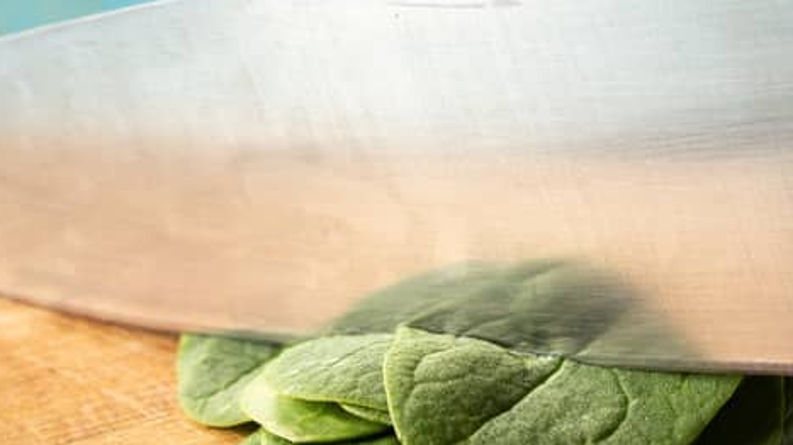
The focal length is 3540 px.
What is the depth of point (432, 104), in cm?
41.5
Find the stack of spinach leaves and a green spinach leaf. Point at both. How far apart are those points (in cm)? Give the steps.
Stack of spinach leaves: pixel (493, 411), depth ~ 40.1 cm
Green spinach leaf: pixel (537, 416), depth ~ 40.1 cm
Gap in the image plane ~ 0.5 cm
Depth gap = 40.1 - 40.1 = 0.0 cm
Straight-line distance = sqrt(gap in the image plane**2 + depth gap**2) = sqrt(0.5**2 + 0.0**2) = 0.5 cm
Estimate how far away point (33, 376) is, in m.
0.430
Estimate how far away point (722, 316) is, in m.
0.409
